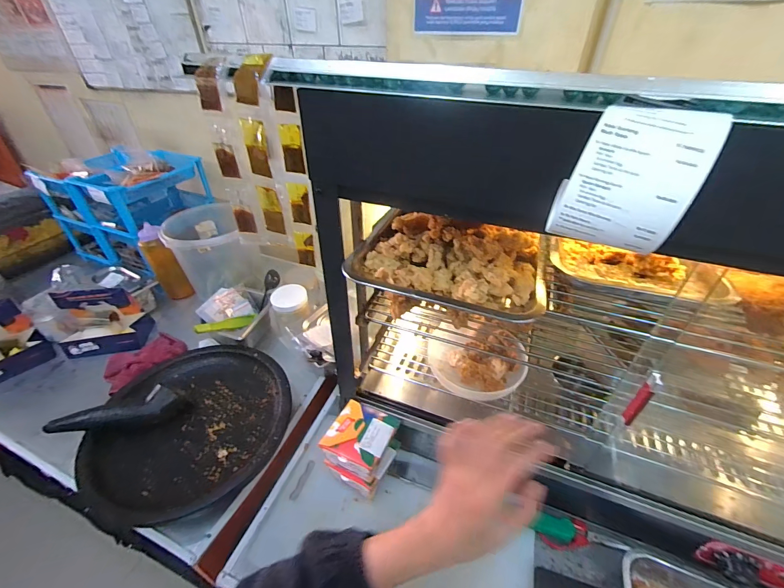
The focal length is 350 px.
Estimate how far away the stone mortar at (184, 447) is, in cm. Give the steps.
Endpoints: (77, 486), (290, 386)
True span ≈ 48.3 cm
Span in the image = √((290 - 77)² + (486 - 386)²) = 235 px
Distance = focal length × true span / span in the image = 350 × 48.3 / 235 = 71.9 cm
